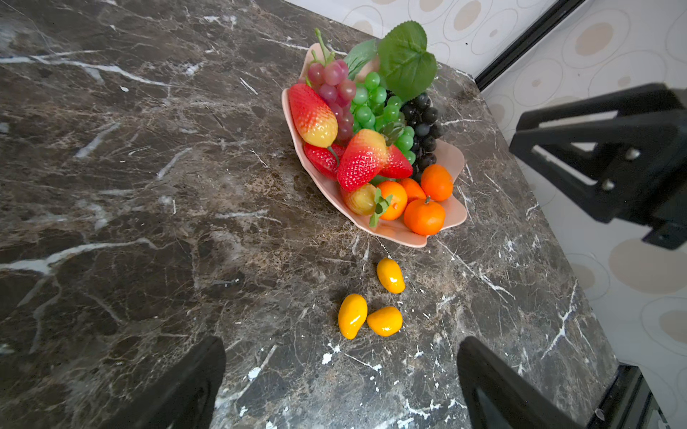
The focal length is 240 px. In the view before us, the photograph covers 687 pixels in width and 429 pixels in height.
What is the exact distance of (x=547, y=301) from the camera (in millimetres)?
432

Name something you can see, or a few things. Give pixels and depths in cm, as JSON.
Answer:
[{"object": "leaves", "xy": [405, 59], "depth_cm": 28.7}, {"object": "smooth matt pink bowl", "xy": [394, 231], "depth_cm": 25.1}]

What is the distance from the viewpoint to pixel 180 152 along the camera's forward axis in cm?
22.7

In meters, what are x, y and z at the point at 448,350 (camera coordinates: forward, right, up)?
(0.290, 0.130, -0.154)

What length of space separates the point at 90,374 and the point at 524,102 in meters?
0.891

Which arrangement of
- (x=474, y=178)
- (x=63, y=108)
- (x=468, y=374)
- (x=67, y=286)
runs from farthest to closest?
(x=474, y=178), (x=63, y=108), (x=67, y=286), (x=468, y=374)

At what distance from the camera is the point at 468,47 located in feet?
1.980

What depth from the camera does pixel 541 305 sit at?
419mm

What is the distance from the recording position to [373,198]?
0.760ft

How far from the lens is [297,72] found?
34.5 centimetres

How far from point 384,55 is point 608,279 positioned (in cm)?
67.1

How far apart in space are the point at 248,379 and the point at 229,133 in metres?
0.219

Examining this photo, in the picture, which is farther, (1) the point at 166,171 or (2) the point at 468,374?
(1) the point at 166,171

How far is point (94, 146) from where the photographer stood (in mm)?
197

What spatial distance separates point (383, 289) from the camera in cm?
27.7

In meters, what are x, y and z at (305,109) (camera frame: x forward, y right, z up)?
(0.212, -0.031, 0.086)

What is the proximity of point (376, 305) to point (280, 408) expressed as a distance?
0.410 feet

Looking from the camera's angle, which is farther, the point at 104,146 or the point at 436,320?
the point at 436,320
